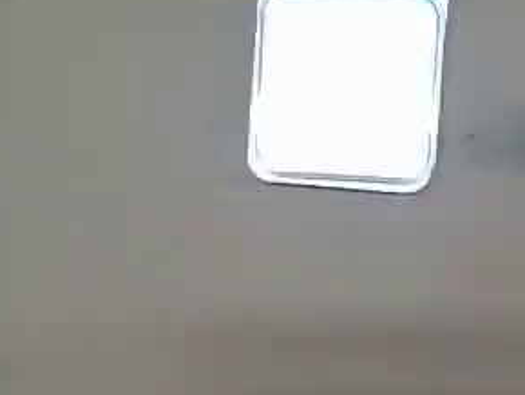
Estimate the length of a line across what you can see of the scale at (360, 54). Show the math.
Physical size: about 14.5 cm
Edge pixels: (255, 46), (441, 61)
Size in pixels = sqrt((441 - 255)^2 + (61 - 46)^2) = 187 px
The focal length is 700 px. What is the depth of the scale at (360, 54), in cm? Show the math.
Depth = focal length * physical size / size in pixels = 700 * 14.5 / 187 = 54.3 cm
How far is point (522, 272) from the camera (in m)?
0.592
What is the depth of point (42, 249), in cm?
59.5
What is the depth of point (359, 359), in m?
0.605
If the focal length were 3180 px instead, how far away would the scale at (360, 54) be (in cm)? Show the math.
Depth = focal length * physical size / size in pixels = 3180 * 14.5 / 187 = 246.6 cm
